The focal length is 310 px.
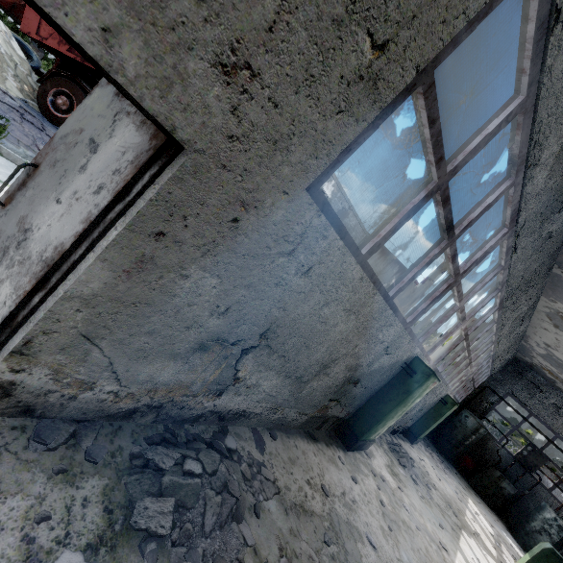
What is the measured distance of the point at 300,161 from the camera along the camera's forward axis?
2.10 m

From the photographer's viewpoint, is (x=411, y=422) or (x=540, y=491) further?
(x=540, y=491)

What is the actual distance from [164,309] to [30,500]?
137 centimetres

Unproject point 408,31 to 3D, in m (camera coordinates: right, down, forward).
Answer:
(0.81, -1.59, 1.92)

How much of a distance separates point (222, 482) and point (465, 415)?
18.7 m

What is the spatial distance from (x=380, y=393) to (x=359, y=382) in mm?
1304

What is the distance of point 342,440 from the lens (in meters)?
6.75

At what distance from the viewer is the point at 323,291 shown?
325cm

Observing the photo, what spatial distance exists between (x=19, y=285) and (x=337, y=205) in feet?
123

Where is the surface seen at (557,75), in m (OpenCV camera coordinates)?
(2.77, -2.07, 3.06)

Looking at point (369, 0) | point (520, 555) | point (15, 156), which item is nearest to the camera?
point (369, 0)

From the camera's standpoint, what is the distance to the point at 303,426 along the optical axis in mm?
5638

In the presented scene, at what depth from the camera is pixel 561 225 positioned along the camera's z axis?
6405 millimetres

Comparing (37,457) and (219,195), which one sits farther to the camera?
(37,457)

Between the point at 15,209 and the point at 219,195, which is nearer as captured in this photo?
the point at 219,195

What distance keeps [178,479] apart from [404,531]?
5358mm

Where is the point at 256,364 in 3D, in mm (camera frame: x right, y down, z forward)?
(-287, 925, 3456)

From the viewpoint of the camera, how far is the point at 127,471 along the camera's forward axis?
8.31 ft

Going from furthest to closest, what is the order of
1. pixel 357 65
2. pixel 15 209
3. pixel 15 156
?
1. pixel 15 156
2. pixel 15 209
3. pixel 357 65

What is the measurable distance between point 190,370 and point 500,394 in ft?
68.4

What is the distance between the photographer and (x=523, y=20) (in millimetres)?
2562

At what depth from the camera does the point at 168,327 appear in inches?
95.2

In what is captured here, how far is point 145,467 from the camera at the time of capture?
260 cm
